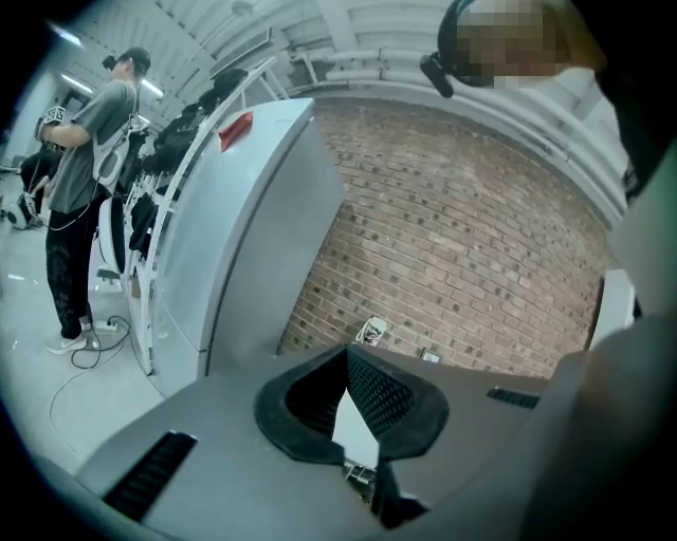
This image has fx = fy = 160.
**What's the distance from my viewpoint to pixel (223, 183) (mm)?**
I'd say 369mm.

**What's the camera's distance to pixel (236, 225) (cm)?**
About 34.5cm from the camera.

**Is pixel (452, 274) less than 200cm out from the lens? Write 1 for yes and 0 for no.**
1

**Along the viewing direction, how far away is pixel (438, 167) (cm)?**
Roughly 77.2cm.

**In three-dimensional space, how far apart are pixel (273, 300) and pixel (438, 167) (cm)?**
Around 114.3cm, point to point.

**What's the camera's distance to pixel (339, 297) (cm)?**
85.8cm from the camera.

